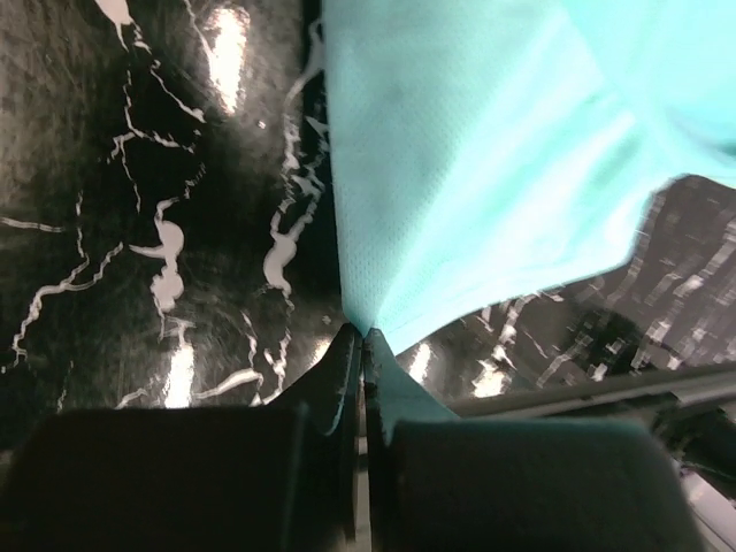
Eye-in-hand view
depth reading for pixel (x=682, y=370) (centimeters): 38
farther of pixel (x=290, y=78) and pixel (x=280, y=374): pixel (x=280, y=374)
pixel (x=650, y=171) camera range (centimeters): 20
